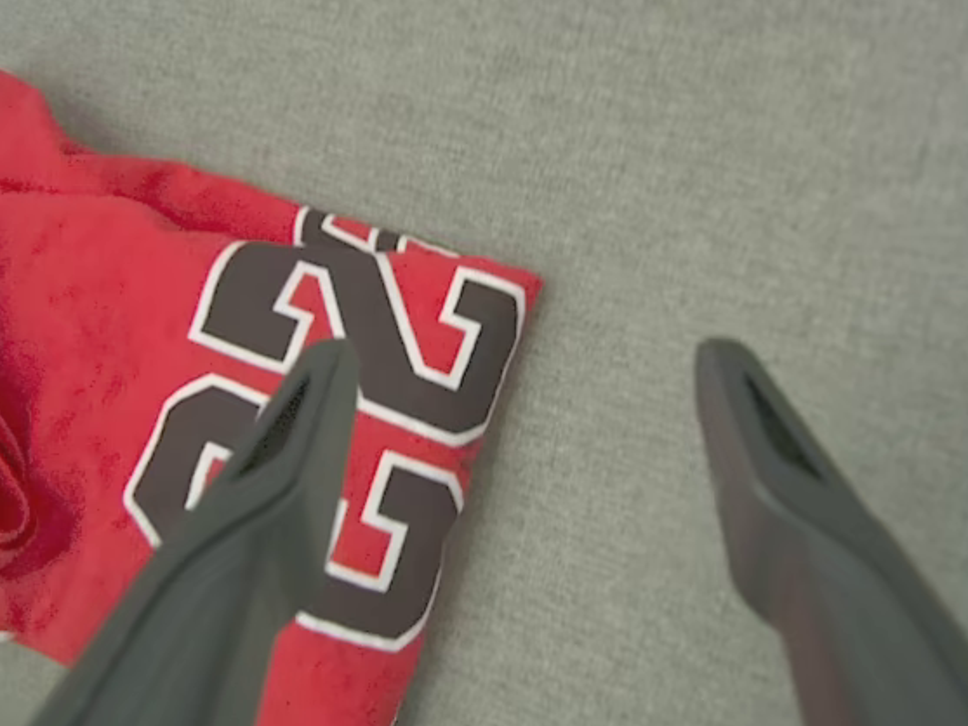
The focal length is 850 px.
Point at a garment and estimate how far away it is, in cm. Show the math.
Position in the image: (73, 301)
Opposite edges: (40, 650), (226, 179)
Size in the image = √((226 − 40)² + (650 − 179)²) = 506 px
Actual size ≈ 13.4 cm
Distance from the camera = focal length × actual size ÷ size in the image = 850 × 13.4 ÷ 506 = 22.5 cm
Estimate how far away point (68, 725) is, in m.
0.06
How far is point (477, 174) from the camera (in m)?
0.23
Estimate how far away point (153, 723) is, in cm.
6.3
